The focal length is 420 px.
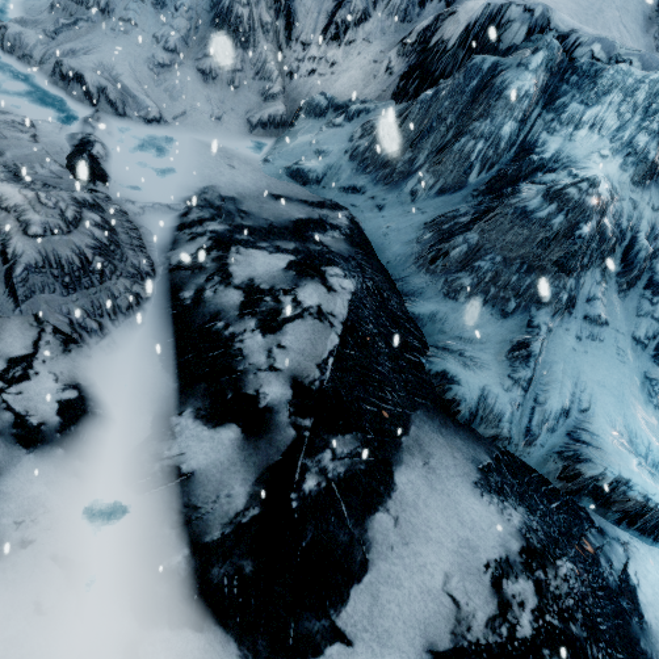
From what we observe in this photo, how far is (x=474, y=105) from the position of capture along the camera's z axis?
30.1 feet

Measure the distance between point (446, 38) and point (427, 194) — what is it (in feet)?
12.8

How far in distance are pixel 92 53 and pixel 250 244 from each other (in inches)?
289

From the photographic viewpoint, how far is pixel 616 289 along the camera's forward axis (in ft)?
28.2

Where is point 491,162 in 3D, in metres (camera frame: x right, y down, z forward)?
(3.62, -3.77, 9.26)

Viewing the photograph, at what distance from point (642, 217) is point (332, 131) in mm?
7420

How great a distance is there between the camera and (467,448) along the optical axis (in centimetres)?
654

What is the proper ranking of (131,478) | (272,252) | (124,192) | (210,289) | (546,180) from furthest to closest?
(546,180)
(124,192)
(272,252)
(210,289)
(131,478)

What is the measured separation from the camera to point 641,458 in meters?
7.44

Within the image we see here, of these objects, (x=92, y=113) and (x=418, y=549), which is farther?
(x=92, y=113)

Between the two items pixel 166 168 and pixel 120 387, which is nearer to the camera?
pixel 120 387

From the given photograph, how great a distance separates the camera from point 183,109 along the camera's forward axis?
10366 mm

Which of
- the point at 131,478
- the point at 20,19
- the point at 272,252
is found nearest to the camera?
the point at 131,478

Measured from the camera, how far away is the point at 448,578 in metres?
5.04

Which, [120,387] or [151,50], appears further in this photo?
[151,50]

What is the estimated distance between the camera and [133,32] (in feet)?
33.6

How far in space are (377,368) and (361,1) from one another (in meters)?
10.8

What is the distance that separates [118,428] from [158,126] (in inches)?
307

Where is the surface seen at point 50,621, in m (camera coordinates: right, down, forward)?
(-2.64, 2.74, 4.10)

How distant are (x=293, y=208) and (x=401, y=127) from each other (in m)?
3.44

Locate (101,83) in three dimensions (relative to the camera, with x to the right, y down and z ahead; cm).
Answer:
(-524, -567, 914)

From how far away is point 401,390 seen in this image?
6487mm

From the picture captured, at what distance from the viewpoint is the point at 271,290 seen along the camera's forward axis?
6.41 metres
